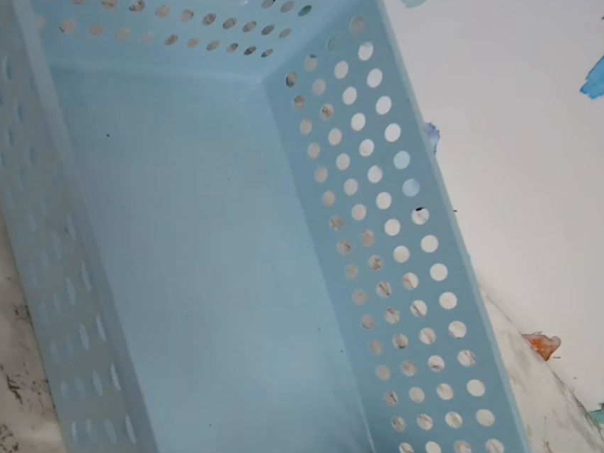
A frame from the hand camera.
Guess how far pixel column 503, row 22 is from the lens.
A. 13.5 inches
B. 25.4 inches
A. 13.5 inches
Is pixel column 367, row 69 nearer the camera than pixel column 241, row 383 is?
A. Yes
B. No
B. No
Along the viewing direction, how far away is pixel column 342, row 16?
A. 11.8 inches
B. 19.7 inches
A. 11.8 inches
